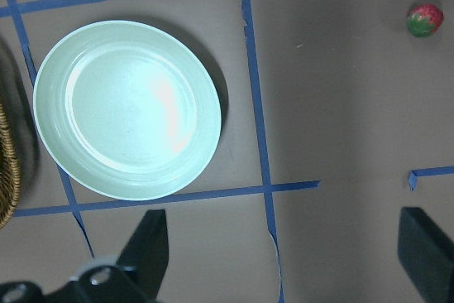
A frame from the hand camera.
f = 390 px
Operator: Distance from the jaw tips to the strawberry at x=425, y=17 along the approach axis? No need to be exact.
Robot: Looks like 23 cm.
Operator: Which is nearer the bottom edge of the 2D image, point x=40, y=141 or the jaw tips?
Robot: The jaw tips are nearer the bottom of the 2D image than point x=40, y=141.
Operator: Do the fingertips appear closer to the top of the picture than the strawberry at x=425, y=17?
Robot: No.
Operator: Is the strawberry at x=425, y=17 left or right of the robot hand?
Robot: The answer is right.
